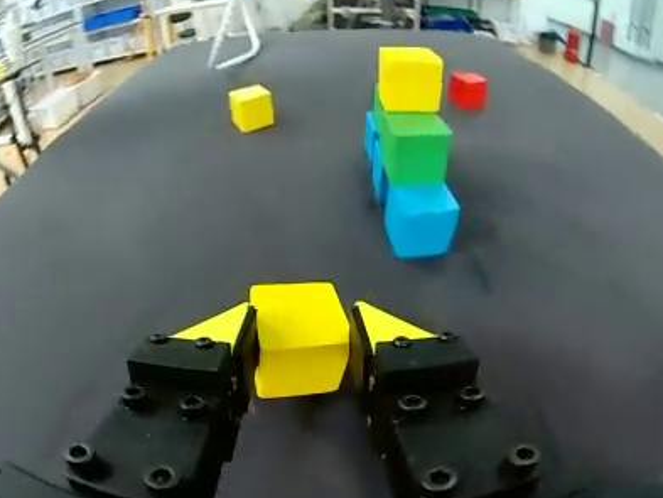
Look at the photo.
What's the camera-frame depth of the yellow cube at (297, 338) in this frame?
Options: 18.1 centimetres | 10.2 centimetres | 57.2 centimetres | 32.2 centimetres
10.2 centimetres

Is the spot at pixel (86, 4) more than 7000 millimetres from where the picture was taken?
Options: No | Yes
No

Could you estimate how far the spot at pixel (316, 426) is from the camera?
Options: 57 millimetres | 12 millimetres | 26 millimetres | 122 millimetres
122 millimetres

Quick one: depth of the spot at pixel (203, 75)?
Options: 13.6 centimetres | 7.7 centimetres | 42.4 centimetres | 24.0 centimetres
42.4 centimetres

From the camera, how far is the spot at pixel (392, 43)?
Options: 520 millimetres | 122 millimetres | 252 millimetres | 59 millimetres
520 millimetres

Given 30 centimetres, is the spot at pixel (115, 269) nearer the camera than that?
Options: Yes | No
Yes

